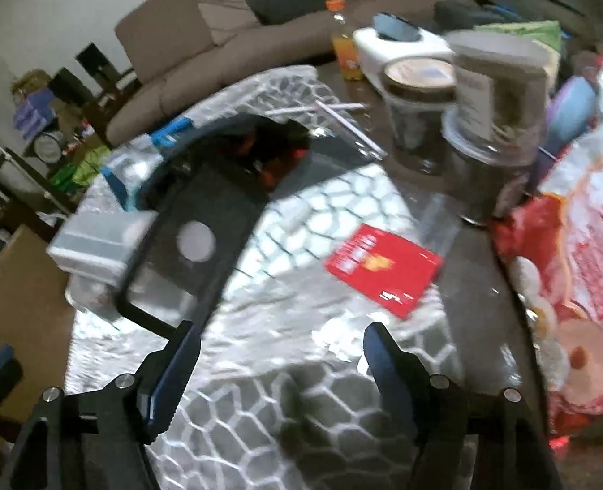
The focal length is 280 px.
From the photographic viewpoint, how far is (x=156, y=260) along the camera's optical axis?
8.50 inches

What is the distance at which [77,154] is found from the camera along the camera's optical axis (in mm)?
1139

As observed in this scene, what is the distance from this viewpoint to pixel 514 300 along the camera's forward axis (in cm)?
17.7

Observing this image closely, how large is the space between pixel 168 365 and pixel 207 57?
4.508 ft

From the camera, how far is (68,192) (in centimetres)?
131.2

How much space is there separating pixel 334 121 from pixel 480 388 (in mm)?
356

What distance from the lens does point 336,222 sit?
269mm

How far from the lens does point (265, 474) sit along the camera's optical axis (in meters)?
0.157

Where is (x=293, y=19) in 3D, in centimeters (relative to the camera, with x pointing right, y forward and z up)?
(-0.9, 93.9, 101.3)

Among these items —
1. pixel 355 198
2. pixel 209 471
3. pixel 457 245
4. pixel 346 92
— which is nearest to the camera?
pixel 209 471

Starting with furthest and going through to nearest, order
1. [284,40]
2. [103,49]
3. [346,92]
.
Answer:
[103,49]
[284,40]
[346,92]

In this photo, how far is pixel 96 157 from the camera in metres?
1.151

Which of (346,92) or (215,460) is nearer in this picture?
(215,460)

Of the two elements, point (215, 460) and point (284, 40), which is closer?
point (215, 460)

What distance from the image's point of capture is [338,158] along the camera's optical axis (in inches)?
12.51

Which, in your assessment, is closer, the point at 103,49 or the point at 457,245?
the point at 457,245

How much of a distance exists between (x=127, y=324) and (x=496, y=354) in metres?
0.384

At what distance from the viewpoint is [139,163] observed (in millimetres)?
305

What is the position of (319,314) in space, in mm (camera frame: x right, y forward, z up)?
(15, 222, -57)

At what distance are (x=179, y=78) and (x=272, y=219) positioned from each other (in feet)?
3.492

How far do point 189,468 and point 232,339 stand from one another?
13.3cm

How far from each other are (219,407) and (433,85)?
1.124ft

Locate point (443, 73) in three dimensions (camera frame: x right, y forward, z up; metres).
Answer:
(0.145, 0.210, 0.171)
